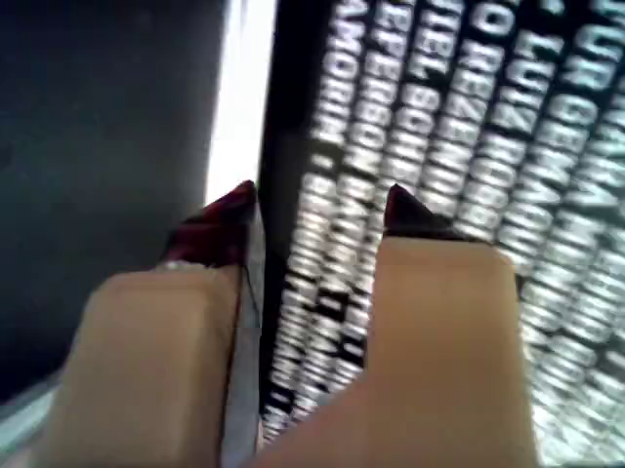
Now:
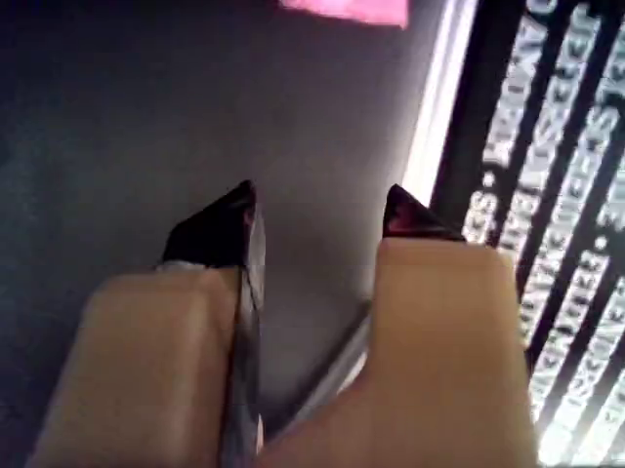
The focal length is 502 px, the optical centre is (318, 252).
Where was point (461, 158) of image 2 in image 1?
[301, 137]
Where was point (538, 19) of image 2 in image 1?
out of view
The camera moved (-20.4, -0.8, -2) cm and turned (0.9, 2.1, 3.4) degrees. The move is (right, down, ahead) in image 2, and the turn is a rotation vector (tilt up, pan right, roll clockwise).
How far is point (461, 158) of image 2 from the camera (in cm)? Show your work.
In image 1: (301, 137)
Lens distortion: small
Without the rotation = (301, 137) rotated by (-0.9, -2.1, -3.4) degrees = (276, 147)
Parallax in x = 276 - 461 = -185 px
Pixels from centre = 276 - 318 = -42 px
Depth = (focal length × move right - pixels from centre × move ahead) / parallax = (502 × (-20.4) - (-42) × (-2)) / (-185) = (-10240.8 - 84) / (-185) = -10324.8 / (-185) = 55.8 cm
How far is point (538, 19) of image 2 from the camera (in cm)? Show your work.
In image 1: out of view, so can't triangulate
Depth ≈ 47.6 cm
